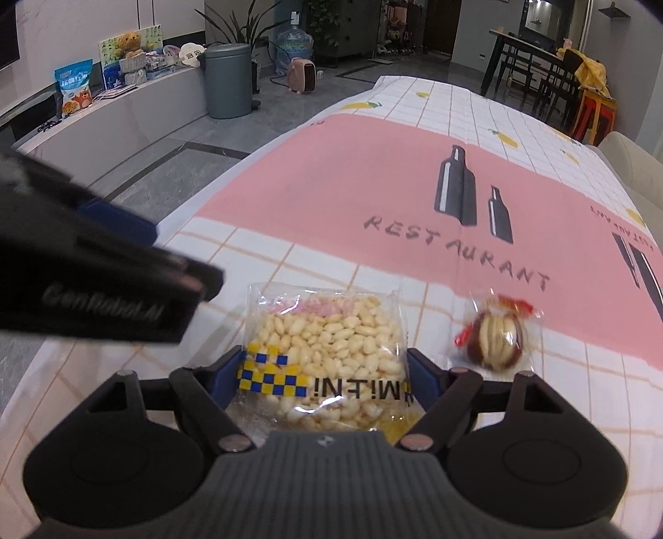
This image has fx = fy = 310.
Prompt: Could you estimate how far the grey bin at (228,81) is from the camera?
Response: 123.2 cm

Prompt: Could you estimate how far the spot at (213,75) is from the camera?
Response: 119.8 cm

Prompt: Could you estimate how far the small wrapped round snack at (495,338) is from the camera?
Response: 14.2 cm

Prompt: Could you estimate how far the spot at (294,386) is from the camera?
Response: 11.1 cm

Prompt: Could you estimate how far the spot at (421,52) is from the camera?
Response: 389.7 cm

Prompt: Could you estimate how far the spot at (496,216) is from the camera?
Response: 26.1 cm

